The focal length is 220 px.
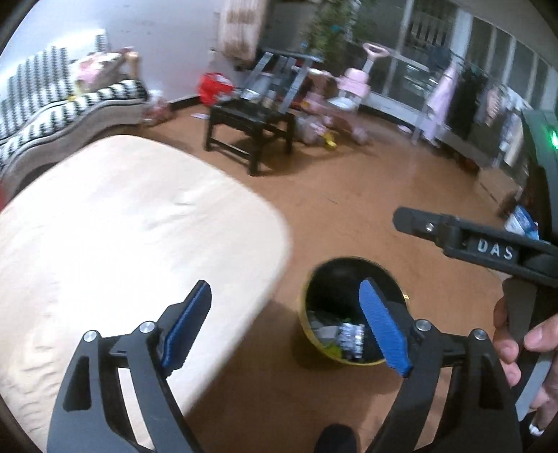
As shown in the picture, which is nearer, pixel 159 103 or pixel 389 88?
pixel 159 103

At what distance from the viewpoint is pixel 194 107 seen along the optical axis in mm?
1838

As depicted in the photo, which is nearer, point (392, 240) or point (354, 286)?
point (354, 286)

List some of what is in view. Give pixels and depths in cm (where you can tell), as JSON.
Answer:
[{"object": "pale wooden table", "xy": [120, 235], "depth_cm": 20.4}, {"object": "clothes rack", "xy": [461, 95]}]

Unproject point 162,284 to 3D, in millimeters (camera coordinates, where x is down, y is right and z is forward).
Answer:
(53, -106, 176)

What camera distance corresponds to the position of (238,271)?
0.20 metres

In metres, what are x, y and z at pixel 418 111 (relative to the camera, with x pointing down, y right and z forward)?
(-1.598, 1.947, 2.314)

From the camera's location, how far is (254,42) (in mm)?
1594

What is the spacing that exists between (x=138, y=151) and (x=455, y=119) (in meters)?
2.61

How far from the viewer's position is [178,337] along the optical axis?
0.224 feet

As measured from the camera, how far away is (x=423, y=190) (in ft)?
4.35

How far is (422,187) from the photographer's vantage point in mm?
1348

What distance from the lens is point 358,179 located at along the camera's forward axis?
1.24 m

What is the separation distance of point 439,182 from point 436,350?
2008 mm

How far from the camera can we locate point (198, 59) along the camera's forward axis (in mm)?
1587

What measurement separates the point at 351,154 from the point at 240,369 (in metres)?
1.48

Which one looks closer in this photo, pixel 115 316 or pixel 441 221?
pixel 441 221

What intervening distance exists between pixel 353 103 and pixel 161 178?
1.64 meters
